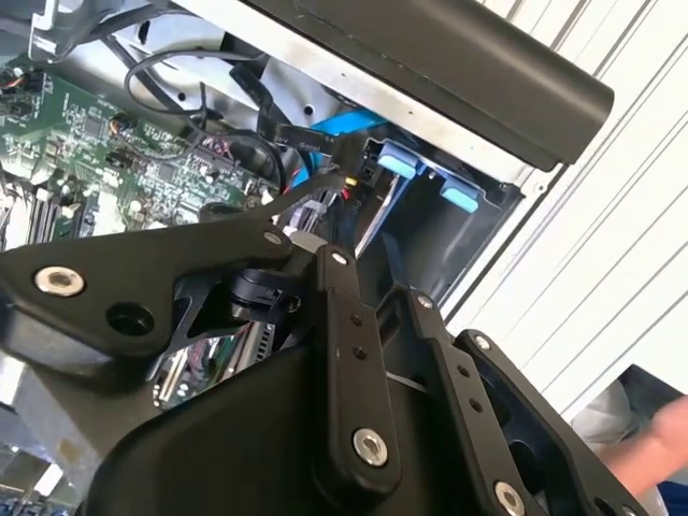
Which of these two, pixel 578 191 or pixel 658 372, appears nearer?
pixel 578 191

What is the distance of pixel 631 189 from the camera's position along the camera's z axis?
336 mm

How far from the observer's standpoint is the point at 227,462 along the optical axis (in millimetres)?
61

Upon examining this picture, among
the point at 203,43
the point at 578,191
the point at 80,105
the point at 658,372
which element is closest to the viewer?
the point at 203,43

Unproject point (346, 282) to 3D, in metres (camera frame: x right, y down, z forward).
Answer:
(0.001, 0.007, 0.114)

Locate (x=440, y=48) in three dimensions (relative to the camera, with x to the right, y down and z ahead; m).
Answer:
(0.035, -0.073, 0.149)

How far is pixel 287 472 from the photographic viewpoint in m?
0.064

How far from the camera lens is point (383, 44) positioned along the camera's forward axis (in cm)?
14.9

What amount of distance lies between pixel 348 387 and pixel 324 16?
12.7 cm

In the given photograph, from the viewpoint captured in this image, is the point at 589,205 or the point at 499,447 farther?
the point at 589,205

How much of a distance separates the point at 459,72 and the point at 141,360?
141mm

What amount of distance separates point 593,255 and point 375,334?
1.133 feet

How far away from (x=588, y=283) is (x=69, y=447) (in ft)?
1.347

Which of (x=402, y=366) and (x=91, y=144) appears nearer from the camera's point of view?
(x=402, y=366)

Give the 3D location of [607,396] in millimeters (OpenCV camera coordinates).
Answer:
(432, 228, 685)

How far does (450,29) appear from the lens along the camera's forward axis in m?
0.148

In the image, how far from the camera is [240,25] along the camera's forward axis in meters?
0.148

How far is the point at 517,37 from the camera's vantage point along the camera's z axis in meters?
0.153

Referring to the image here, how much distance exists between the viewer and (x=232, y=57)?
0.213 meters

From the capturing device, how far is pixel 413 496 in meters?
0.068

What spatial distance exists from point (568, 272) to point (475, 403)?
336 mm

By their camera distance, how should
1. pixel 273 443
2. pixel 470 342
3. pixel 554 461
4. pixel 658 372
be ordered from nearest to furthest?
1. pixel 273 443
2. pixel 554 461
3. pixel 470 342
4. pixel 658 372

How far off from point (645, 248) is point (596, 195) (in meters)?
0.073
